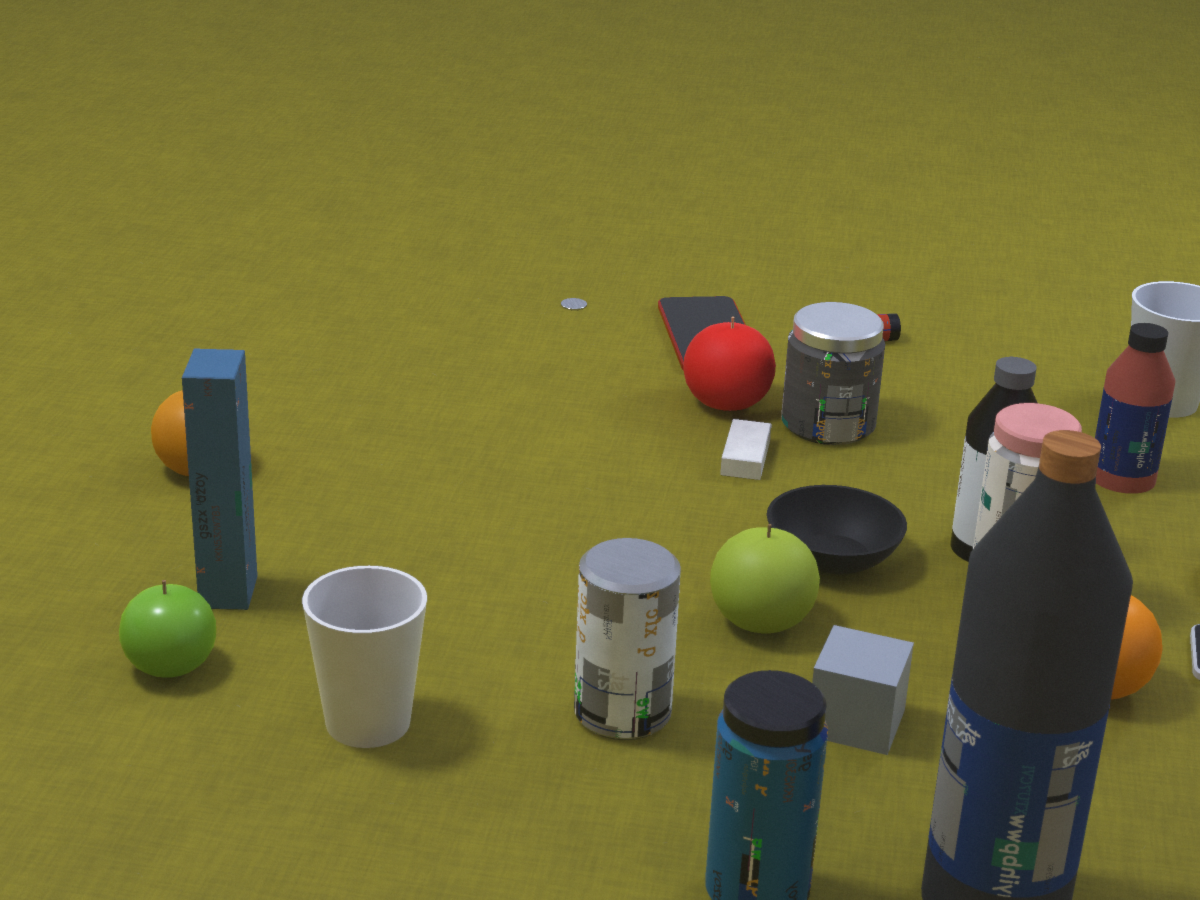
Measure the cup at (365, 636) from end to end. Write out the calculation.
True size: about 11.9 cm
Endpoints: (365, 566), (365, 747)
Size in the image = 747 - 566 = 181 px
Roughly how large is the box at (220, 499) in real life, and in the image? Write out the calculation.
True size: about 19.3 cm
Endpoints: (212, 349), (226, 608)
Size in the image = sqrt((226 - 212)^2 + (608 - 349)^2) = 259 px
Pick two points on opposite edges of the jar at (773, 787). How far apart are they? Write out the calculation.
True size: about 6.1 cm
Endpoints: (713, 782), (821, 791)
Size in the image = sqrt((821 - 713)^2 + (791 - 782)^2) = 108 px
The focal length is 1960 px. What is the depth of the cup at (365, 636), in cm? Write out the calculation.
Distance from the camera = focal length * true size / size in the image = 1960 * 11.9 / 181 = 128.9 cm
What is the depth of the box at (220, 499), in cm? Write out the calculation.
Distance from the camera = focal length * true size / size in the image = 1960 * 19.3 / 259 = 146.1 cm
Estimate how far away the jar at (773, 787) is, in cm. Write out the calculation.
Distance from the camera = focal length * true size / size in the image = 1960 * 6.1 / 108 = 110.7 cm
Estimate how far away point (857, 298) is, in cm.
196.6
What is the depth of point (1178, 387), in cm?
173.8
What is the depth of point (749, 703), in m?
1.10
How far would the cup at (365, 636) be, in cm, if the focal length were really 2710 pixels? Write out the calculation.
Distance from the camera = focal length * true size / size in the image = 2710 * 11.9 / 181 = 178.2 cm
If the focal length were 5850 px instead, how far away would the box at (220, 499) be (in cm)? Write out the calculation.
Distance from the camera = focal length * true size / size in the image = 5850 * 19.3 / 259 = 435.9 cm
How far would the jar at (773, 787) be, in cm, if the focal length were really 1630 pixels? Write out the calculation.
Distance from the camera = focal length * true size / size in the image = 1630 * 6.1 / 108 = 92.1 cm
